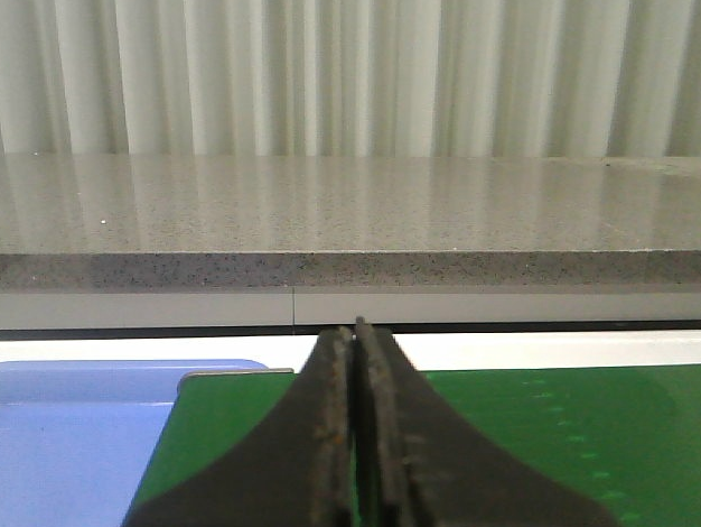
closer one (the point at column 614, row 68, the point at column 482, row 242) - the point at column 482, row 242
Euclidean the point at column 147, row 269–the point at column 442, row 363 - 31.0cm
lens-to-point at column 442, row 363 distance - 53.7cm
